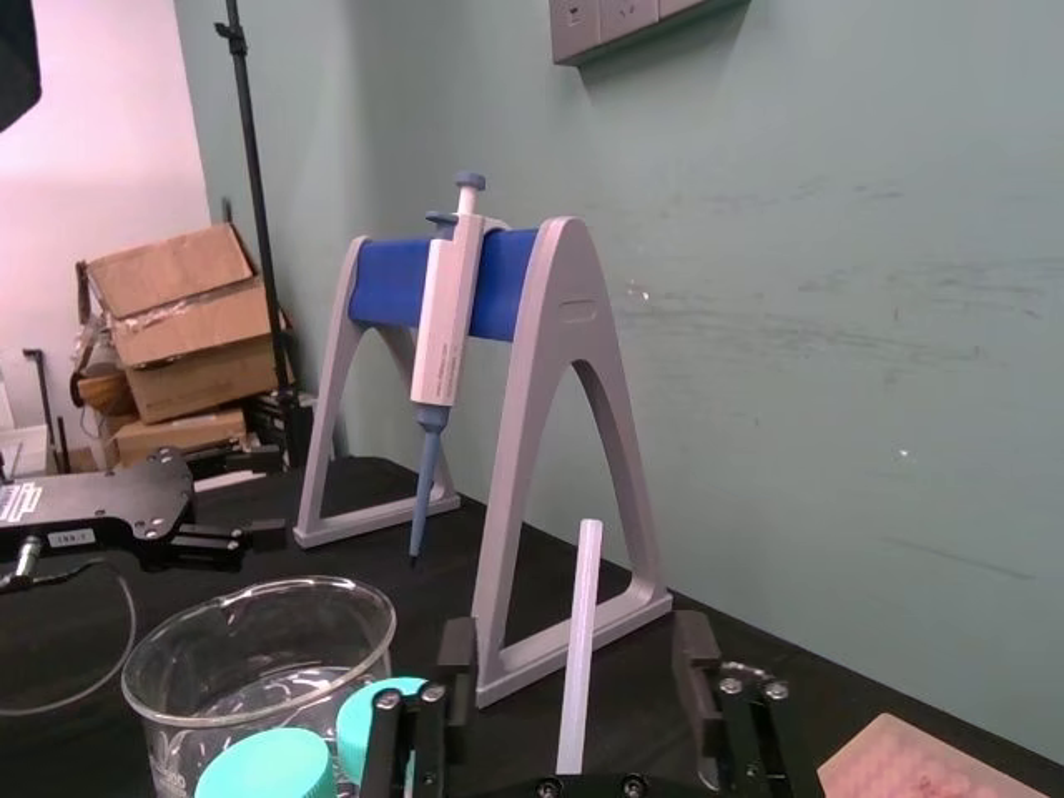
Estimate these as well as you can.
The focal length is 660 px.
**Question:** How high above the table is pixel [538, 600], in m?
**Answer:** 0.000 m

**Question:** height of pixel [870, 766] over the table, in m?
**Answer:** 0.052 m

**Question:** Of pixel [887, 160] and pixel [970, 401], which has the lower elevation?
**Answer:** Pixel [970, 401]

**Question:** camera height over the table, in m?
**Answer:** 0.255 m

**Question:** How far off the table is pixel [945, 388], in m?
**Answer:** 0.127 m

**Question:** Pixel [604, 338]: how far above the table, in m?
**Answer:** 0.204 m

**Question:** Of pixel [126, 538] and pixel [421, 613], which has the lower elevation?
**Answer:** Pixel [421, 613]

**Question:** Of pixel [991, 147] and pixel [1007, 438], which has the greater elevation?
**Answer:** Pixel [991, 147]

